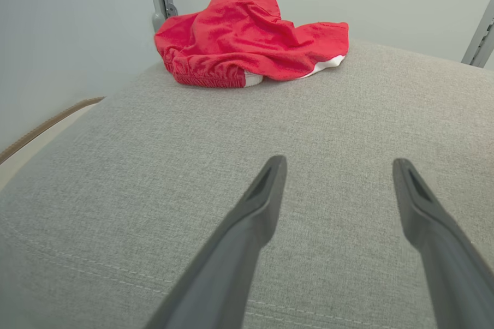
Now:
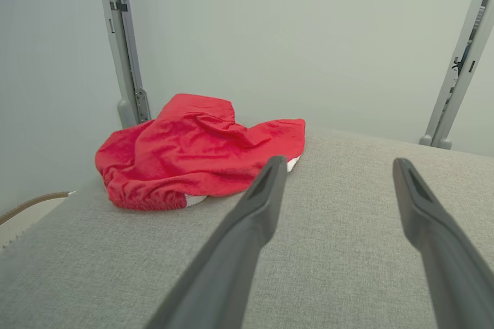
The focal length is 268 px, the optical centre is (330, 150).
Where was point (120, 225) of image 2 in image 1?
[187, 97]
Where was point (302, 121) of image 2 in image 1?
[345, 24]
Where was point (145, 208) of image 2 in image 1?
[208, 84]
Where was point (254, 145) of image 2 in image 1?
[299, 44]
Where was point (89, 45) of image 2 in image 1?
out of view
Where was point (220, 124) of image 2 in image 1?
[268, 17]
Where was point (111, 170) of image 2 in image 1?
[171, 50]
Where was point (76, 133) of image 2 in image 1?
[115, 42]
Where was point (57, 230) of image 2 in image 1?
[128, 99]
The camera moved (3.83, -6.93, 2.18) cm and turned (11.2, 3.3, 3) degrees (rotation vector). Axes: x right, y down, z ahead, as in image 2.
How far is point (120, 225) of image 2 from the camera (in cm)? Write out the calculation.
In image 1: (187, 97)
Lens distortion: too large to triangulate
Depth by eye ≈ 26.3 cm
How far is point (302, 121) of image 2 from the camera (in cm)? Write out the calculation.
In image 1: (345, 24)
Lens distortion: small
Without the rotation = (345, 24) rotated by (-11.2, -3.3, -3) degrees = (324, 83)
Parallax in y = 83 − 121 = -38 px
Pixels from centre = 83 − 150 = -67 px
Depth = (focal length × move down − pixels from centre × move ahead) / parallax = (268 × (-6.93) − (-67) × 2.18) / (-38) = (-1857.24 − (-146.06)) / (-38) = -1711.18 / (-38) = 45.0 cm
